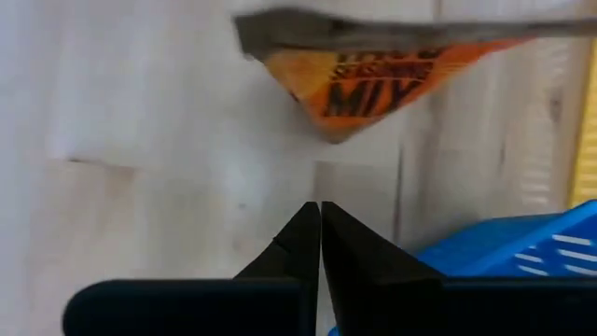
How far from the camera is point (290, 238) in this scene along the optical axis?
0.251 ft

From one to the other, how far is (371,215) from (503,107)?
91 mm

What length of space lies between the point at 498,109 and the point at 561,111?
0.035 metres

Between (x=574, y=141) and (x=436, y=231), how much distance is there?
9.1cm

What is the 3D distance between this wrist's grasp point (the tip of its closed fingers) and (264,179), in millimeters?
53

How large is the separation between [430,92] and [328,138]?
0.059 m

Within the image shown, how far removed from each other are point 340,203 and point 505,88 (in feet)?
0.353

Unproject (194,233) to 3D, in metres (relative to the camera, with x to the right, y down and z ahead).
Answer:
(-0.051, 0.033, 0.151)

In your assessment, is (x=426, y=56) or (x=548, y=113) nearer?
(x=426, y=56)

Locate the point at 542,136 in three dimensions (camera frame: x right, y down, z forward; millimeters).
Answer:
(132, -16, 161)

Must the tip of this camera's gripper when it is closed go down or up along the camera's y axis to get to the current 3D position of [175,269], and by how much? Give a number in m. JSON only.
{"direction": "down", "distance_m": 0.032}

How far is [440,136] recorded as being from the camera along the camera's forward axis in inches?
6.22

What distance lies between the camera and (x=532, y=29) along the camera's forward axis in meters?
0.161

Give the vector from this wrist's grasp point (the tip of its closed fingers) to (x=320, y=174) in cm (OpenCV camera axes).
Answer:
(0.2, -1.5, 4.5)

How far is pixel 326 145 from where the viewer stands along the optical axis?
0.509ft

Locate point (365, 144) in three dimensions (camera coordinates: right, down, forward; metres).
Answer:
(0.035, -0.012, 0.156)

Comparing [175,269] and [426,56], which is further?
[175,269]

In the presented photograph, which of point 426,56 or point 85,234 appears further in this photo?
point 85,234

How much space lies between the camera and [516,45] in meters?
0.161

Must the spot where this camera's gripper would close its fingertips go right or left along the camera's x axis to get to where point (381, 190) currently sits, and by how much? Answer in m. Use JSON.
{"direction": "right", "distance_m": 0.034}

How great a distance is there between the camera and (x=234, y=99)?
0.153 meters

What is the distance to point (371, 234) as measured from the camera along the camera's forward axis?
7.9 centimetres

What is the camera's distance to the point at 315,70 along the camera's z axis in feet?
0.301

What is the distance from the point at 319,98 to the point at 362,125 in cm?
3.1

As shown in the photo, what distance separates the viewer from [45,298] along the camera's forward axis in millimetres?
147
